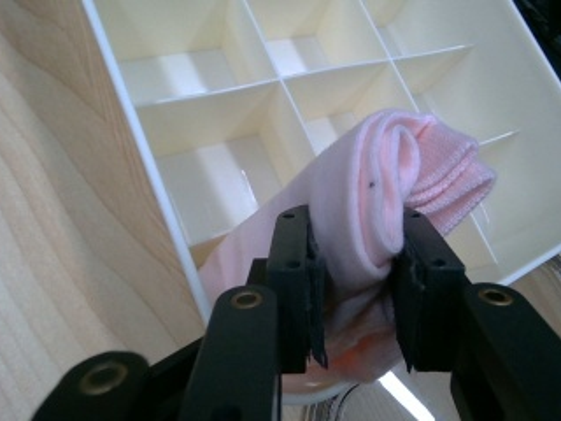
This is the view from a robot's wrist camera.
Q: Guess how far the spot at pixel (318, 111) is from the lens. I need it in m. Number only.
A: 0.212
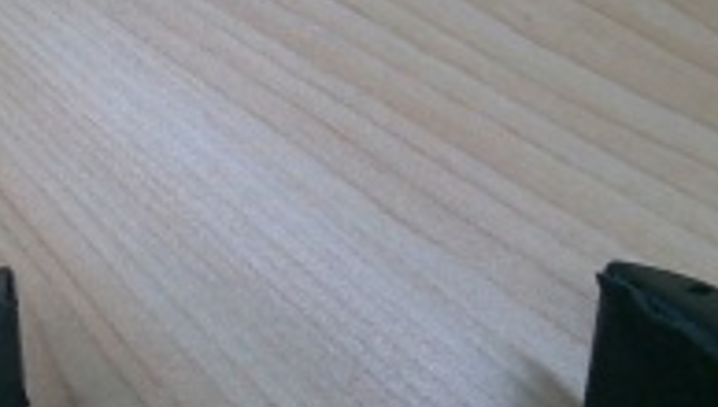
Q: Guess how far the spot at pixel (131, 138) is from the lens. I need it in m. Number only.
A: 0.124
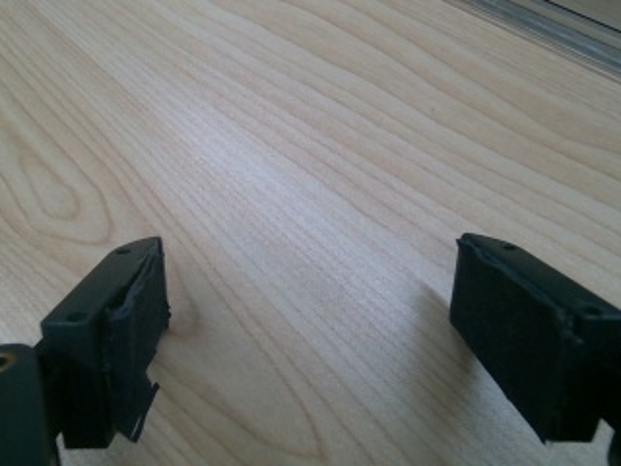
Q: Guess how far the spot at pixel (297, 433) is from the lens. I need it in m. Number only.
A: 0.092
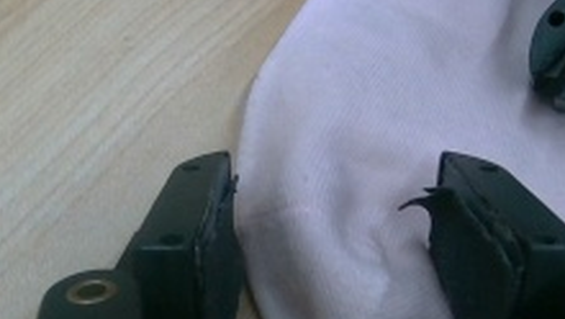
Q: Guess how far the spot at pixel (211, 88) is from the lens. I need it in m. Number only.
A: 0.128
